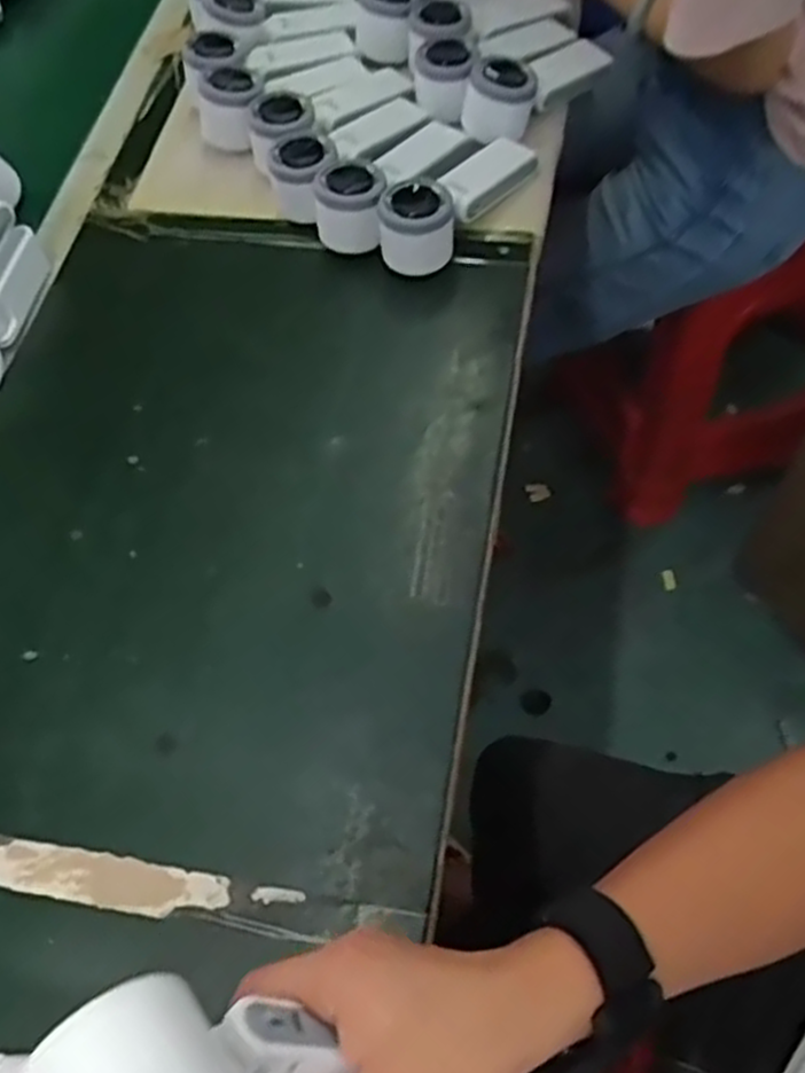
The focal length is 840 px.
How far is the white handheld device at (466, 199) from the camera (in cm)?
68.5
